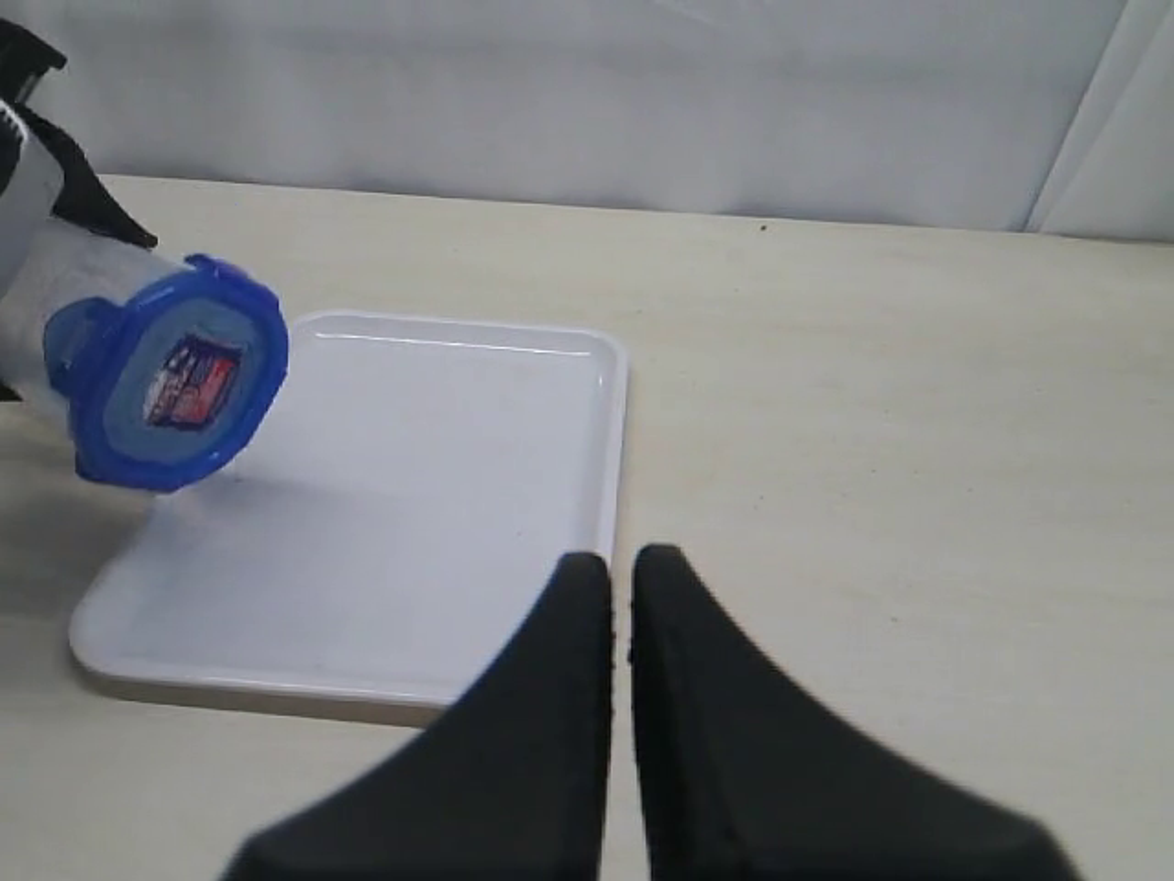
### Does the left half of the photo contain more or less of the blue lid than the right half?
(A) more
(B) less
(A)

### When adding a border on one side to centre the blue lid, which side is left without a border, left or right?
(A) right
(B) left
(A)

